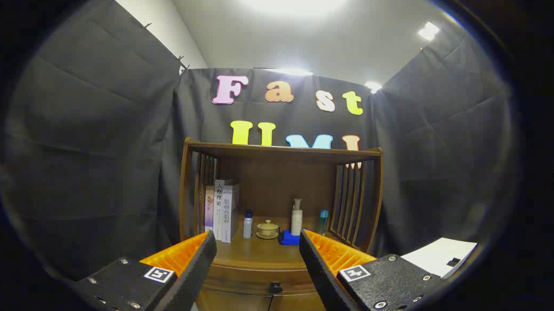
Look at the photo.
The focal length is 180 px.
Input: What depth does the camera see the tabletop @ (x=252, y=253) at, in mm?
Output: Along the camera's viewing axis, the tabletop @ (x=252, y=253) is 480 mm out.
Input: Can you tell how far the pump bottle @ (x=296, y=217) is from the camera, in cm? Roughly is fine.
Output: From where the picture was taken, the pump bottle @ (x=296, y=217) is about 65 cm away.
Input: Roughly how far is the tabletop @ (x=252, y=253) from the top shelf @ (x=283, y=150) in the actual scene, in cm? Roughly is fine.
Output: The direct distance between the tabletop @ (x=252, y=253) and the top shelf @ (x=283, y=150) works out to 39 cm.
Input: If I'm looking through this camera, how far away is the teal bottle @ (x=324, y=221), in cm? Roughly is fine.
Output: The distance from the camera to the teal bottle @ (x=324, y=221) is 65 cm.
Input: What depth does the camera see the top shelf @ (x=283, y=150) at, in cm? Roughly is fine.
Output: In camera coordinates, the top shelf @ (x=283, y=150) has a depth of 43 cm.
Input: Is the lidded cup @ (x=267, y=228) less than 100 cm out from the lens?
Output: yes
